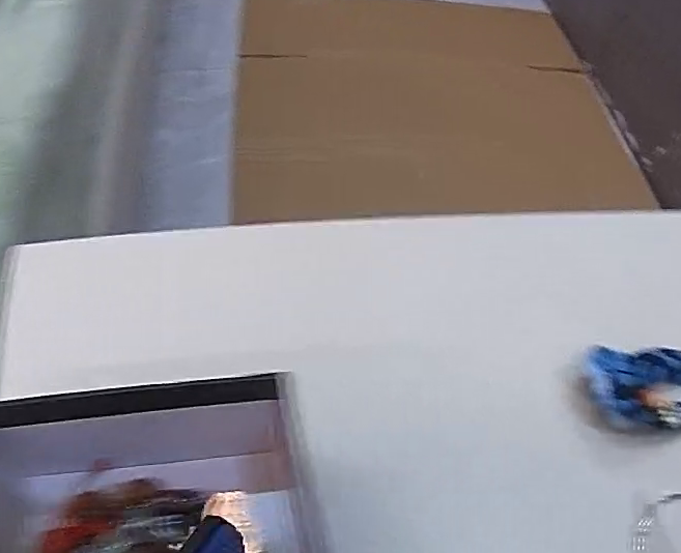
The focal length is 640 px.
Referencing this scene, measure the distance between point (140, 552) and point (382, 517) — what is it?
0.298 feet

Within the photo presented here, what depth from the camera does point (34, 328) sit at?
0.25 meters

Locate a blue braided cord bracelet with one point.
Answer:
(660, 396)

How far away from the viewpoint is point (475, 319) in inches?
10.87

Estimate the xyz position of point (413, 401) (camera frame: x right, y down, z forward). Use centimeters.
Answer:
(2.8, 5.0, 25.0)

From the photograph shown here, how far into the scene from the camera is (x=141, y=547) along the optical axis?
0.17 m

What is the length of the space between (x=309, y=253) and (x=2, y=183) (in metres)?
0.18

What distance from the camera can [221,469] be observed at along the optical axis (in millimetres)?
220

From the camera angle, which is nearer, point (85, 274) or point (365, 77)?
point (85, 274)

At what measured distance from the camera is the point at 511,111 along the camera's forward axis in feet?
3.59

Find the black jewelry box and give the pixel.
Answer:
(281, 467)

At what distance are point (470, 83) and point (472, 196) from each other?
29.7 centimetres

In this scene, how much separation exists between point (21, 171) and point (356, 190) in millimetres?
647

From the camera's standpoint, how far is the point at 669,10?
930mm

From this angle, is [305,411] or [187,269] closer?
[305,411]

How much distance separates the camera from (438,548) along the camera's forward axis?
21.5cm

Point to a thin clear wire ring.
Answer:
(679,551)

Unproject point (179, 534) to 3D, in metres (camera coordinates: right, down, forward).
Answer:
(-0.053, 0.077, 0.182)

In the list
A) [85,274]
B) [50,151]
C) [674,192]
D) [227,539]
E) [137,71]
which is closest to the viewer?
[227,539]

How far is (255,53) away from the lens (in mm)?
1122
